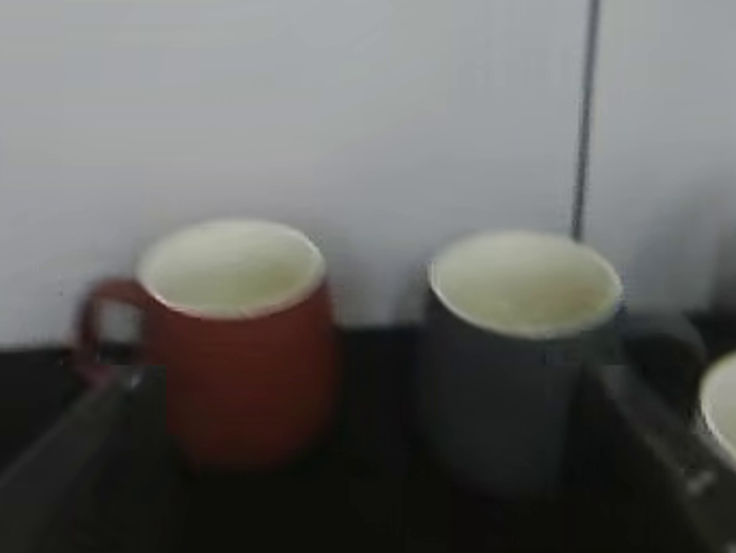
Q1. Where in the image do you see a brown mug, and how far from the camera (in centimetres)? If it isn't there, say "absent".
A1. column 227, row 335, 43.5 cm

